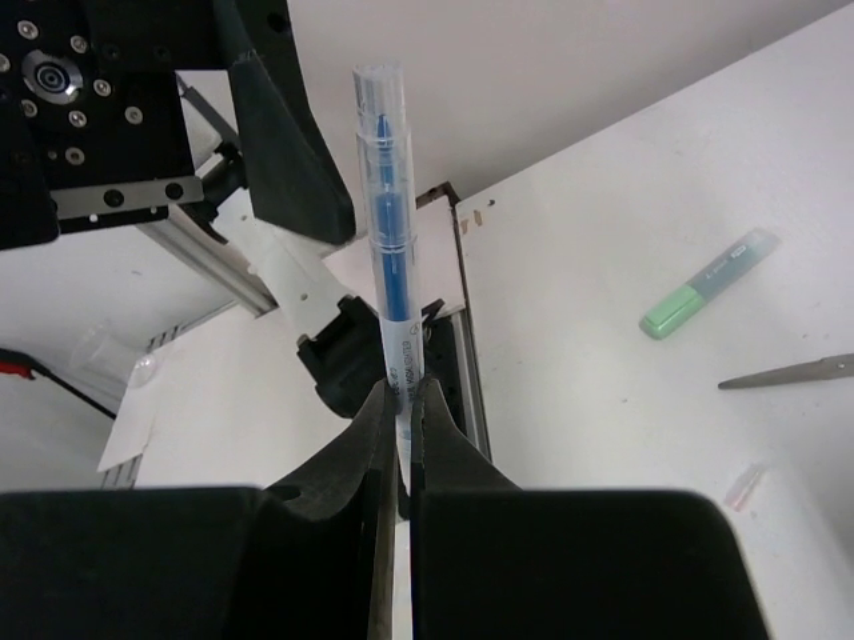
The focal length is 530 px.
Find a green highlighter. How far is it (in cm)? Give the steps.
Pixel: (754, 247)
Endpoints: (646, 332), (770, 233)
Span in pixels = √((770 − 646)² + (332 − 233)²) = 159 px
True span ≈ 12.4 cm
Distance = focal length × true span / span in pixels = 530 × 12.4 / 159 = 41.3 cm
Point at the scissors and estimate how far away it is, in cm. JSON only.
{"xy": [831, 367], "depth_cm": 33.9}
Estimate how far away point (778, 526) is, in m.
0.31
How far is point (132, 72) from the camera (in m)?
0.18
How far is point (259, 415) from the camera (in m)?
0.63
